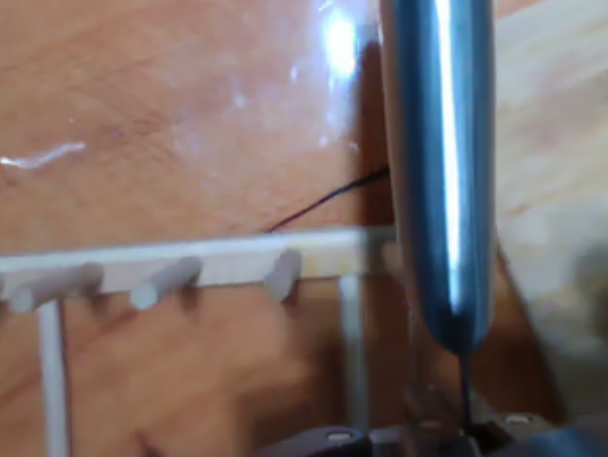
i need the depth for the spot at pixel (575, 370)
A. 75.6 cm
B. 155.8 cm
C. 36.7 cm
C. 36.7 cm

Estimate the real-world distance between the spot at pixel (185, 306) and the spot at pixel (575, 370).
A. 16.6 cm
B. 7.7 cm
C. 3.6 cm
A. 16.6 cm

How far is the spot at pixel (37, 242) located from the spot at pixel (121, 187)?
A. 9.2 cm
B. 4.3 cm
B. 4.3 cm

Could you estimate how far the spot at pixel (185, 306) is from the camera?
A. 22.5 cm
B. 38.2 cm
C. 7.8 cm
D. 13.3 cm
B. 38.2 cm

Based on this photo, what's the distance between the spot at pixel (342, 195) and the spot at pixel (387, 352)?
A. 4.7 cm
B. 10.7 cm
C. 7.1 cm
C. 7.1 cm

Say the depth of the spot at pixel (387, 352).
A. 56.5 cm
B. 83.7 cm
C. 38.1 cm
C. 38.1 cm

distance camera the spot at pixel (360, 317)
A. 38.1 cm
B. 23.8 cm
A. 38.1 cm

